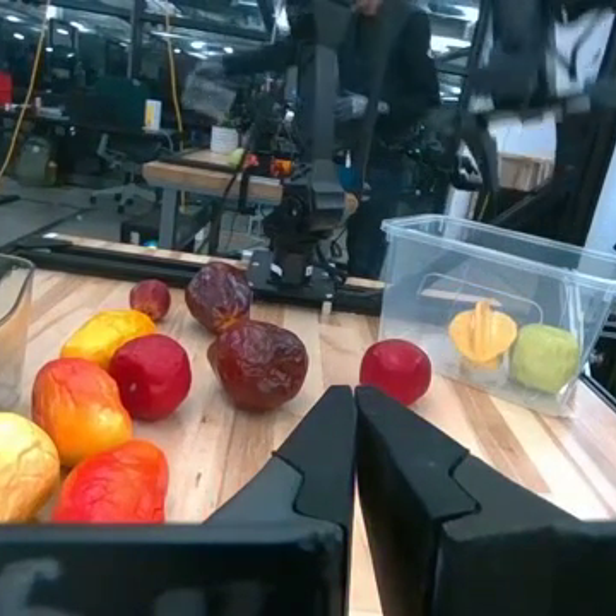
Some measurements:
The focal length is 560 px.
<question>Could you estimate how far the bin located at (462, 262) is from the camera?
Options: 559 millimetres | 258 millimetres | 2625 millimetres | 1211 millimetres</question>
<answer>559 millimetres</answer>
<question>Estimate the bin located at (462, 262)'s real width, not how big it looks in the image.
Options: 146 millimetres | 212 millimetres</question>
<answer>212 millimetres</answer>
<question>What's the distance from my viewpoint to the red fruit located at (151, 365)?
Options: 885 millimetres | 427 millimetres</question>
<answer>427 millimetres</answer>
